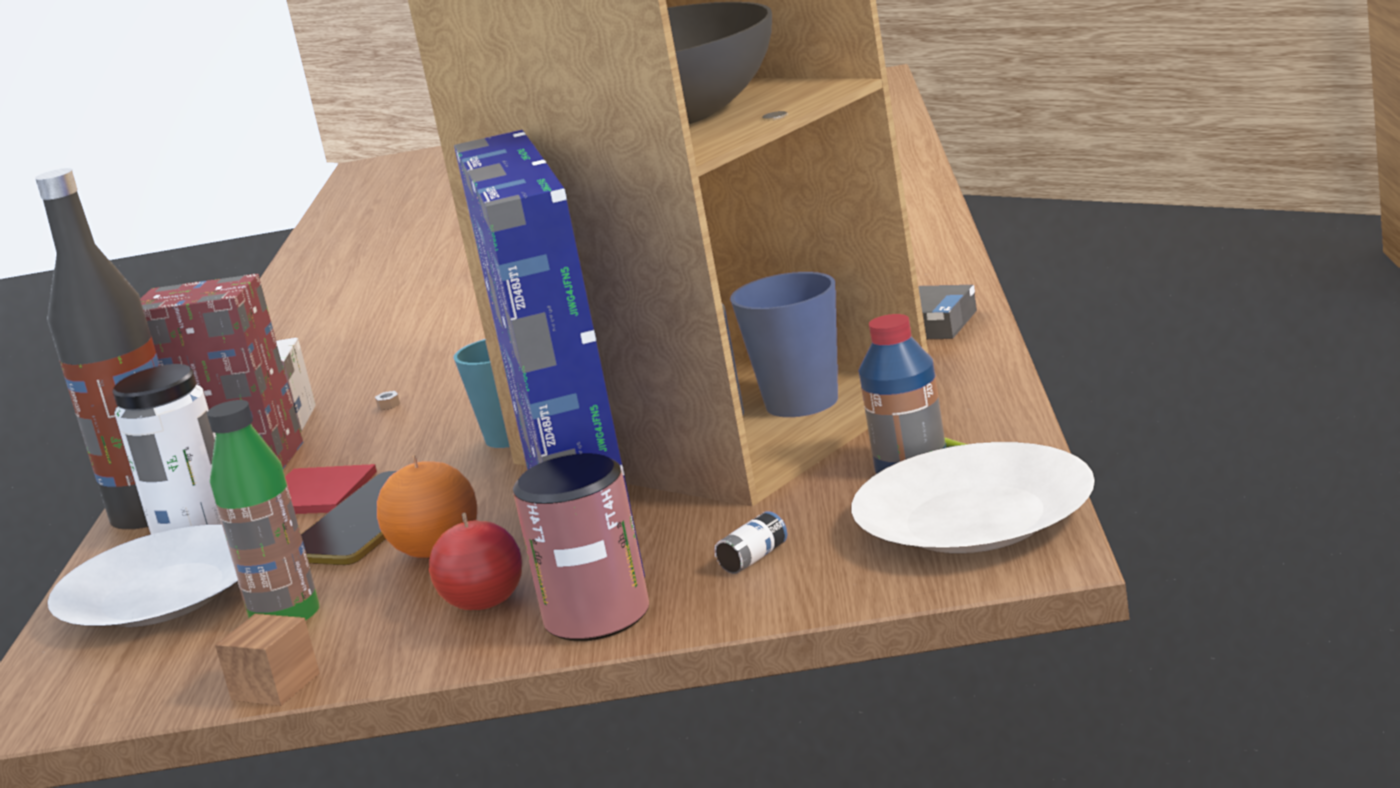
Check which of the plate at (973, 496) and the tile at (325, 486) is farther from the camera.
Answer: The tile.
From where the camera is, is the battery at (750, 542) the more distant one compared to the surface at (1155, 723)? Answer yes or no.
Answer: No.
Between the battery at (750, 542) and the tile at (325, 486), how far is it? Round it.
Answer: 0.4 metres.
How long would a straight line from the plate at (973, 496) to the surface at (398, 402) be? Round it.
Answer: 0.6 metres.
